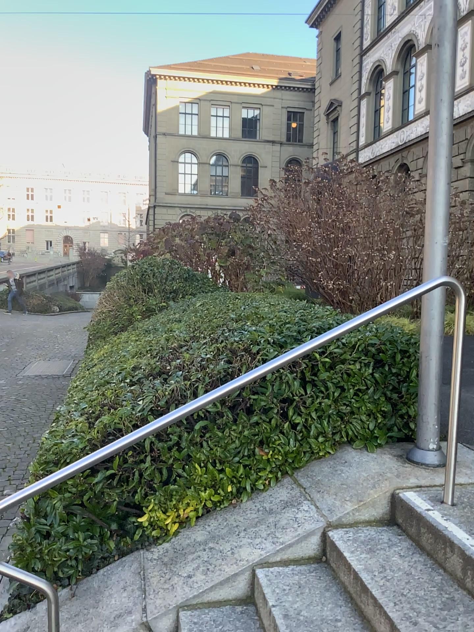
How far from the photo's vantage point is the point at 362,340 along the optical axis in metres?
3.13

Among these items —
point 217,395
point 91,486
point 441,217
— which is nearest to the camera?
point 217,395

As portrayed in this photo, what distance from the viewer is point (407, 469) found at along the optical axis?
2.61 m

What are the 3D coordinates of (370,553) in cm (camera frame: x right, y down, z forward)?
(54, 98, 211)

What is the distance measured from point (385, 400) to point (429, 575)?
1.28 metres

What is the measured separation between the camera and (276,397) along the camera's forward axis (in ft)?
9.66

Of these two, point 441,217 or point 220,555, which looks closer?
point 220,555

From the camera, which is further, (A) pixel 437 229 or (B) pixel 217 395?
(A) pixel 437 229

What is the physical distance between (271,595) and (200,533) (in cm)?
69

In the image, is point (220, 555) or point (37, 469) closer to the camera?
point (220, 555)

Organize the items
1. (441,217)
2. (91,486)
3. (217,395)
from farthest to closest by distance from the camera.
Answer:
(91,486)
(441,217)
(217,395)

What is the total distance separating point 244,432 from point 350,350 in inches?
31.1

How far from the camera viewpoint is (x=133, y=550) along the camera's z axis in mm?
2898

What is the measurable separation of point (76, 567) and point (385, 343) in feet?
6.99

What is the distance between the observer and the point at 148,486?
3.06 metres

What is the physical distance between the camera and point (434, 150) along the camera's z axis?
2625mm

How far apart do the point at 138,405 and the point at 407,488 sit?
147 cm

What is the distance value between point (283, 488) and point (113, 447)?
1131mm

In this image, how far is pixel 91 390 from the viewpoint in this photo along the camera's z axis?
12.1 ft

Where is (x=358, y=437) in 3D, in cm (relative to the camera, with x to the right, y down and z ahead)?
(70, 73, 300)

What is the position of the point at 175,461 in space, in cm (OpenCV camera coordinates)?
(-33, 84, 288)

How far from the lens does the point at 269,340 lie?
3453mm

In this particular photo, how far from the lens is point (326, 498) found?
2547 millimetres
